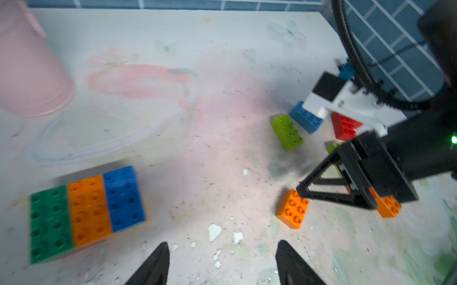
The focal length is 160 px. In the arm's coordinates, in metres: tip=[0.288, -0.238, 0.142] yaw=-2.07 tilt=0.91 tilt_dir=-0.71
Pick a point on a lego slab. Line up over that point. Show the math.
Lego slab: pixel (86, 209)
Going straight down, the gripper lands at: (197, 235)
Error right in the image ≈ -0.122 m
Error up in the image ≈ 0.025 m
Image right, in the arm's axes = (cos(yaw), sin(yaw)) = (cos(-2.07), sin(-2.07)) = (-0.479, -0.878)
Image up, in the arm's axes = (-sin(yaw), cos(yaw)) = (0.878, -0.479)
Move = error right × image right + error up × image up = -0.122 × (-0.479, -0.878) + 0.025 × (0.878, -0.479) = (0.080, 0.095) m
Goal = tip + move = (0.288, -0.238) + (0.080, 0.095) = (0.368, -0.143) m
Length of the move = √(0.080² + 0.095²) = 0.124 m
Lined up before the move (within 0.02 m)? 0.124 ≥ 0.02, so no
